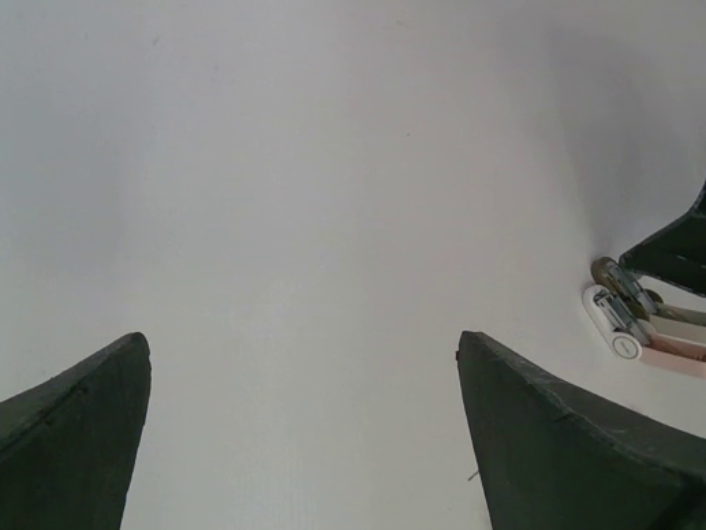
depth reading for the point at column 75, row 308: 340 millimetres
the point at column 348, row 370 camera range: 401 millimetres
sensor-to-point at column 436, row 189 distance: 484 millimetres
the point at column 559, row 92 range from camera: 589 millimetres
